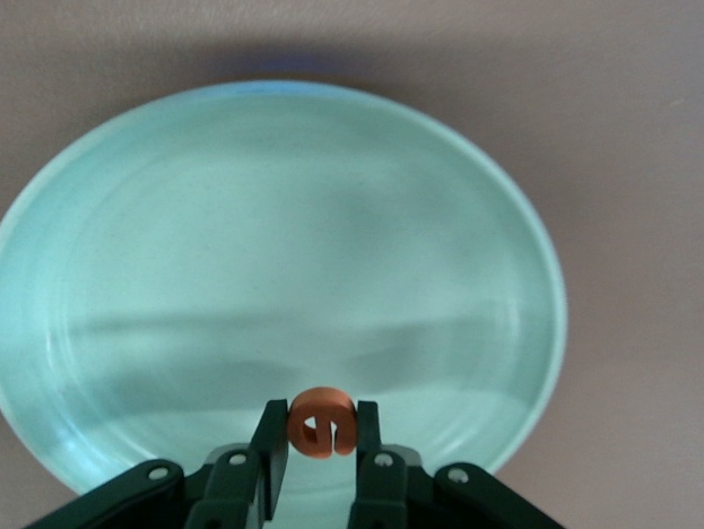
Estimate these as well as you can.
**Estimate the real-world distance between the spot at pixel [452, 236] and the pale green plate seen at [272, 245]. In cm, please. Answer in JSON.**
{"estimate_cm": 6.4}

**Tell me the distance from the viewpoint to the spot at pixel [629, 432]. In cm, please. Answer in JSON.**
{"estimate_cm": 21.7}

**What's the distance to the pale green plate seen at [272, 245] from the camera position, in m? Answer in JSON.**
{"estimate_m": 0.155}

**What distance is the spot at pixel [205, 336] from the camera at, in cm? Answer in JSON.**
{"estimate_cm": 16.8}

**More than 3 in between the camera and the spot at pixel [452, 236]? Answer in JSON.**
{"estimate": true}

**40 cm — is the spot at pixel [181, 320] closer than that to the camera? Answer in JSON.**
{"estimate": true}

